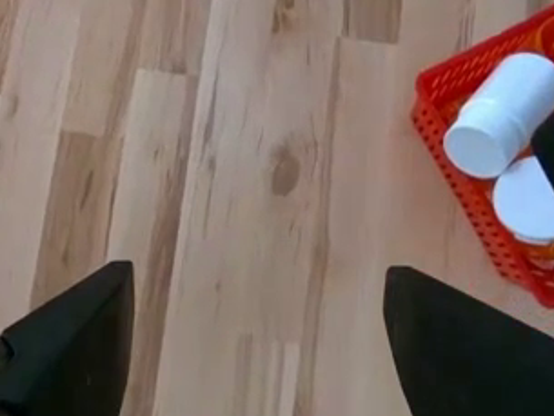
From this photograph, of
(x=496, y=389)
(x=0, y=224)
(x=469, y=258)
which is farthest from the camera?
(x=469, y=258)

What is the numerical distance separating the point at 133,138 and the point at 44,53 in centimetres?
8.6

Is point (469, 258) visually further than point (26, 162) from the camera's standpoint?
Yes

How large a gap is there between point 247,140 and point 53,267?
0.152 metres

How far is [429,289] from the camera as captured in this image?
96 mm

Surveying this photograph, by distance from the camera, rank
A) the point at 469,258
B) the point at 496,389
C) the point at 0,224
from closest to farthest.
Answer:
the point at 496,389 < the point at 0,224 < the point at 469,258

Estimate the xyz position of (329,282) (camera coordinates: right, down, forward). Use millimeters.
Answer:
(33, 48, 390)

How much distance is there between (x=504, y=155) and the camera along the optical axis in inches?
12.65

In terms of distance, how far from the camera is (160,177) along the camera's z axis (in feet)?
1.261

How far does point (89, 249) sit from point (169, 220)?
2.17 inches

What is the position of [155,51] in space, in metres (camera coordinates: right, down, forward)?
(-0.084, -0.107, 0.394)

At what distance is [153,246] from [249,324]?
0.080 m

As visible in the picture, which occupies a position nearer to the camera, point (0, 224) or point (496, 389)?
point (496, 389)

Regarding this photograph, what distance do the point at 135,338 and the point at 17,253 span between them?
0.095m

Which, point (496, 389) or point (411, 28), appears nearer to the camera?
point (496, 389)

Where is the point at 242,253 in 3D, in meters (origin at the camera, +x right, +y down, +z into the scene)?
(-0.024, 0.030, 0.385)

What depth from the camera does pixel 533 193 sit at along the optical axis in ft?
1.038

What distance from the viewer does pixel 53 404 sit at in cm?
6.4

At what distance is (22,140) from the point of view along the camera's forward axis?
376 millimetres

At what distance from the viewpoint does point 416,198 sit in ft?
1.325

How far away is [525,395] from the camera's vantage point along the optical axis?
0.231 ft

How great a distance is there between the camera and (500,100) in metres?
0.324

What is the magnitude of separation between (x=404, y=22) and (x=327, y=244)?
165 millimetres
